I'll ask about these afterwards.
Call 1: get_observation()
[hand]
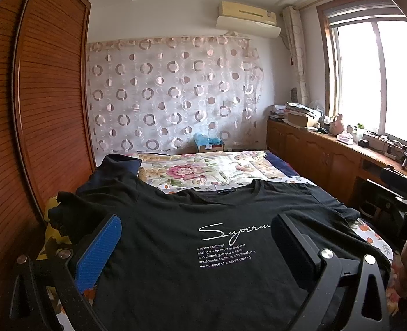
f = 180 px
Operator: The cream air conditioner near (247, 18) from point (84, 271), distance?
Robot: Looks like 2.47 m.
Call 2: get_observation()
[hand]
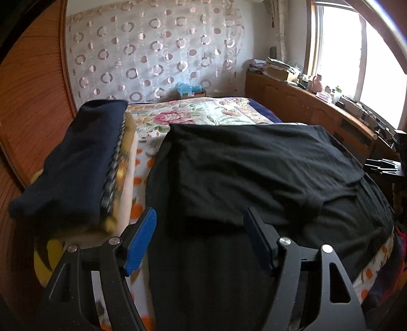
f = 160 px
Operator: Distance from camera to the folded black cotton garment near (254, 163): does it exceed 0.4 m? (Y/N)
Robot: N.
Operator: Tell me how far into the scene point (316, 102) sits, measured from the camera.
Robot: 1.06 m from the camera.
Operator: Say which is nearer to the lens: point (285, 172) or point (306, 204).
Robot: Closer: point (306, 204)
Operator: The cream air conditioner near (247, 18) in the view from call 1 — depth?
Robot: 1.61 m.
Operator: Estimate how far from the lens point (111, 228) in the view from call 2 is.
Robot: Around 0.15 m.
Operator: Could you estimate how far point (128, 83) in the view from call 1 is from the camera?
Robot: 1.79 m.
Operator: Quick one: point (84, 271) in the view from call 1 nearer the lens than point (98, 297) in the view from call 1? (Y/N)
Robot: Y.
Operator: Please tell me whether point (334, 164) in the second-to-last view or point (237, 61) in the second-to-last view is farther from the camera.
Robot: Point (237, 61) in the second-to-last view is deeper.
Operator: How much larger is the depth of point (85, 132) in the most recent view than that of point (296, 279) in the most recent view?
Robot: Around 0.15 m deeper.
